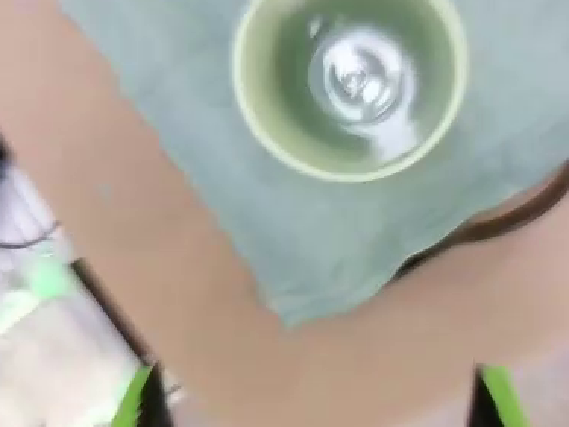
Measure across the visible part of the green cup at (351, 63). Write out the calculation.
True size ≈ 8.8 cm
Edge pixels: (232, 63), (468, 63)
Apparent size = 468 − 232 = 236 px
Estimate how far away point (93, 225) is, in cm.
40.7
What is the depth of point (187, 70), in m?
0.360
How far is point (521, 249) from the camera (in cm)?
37.7
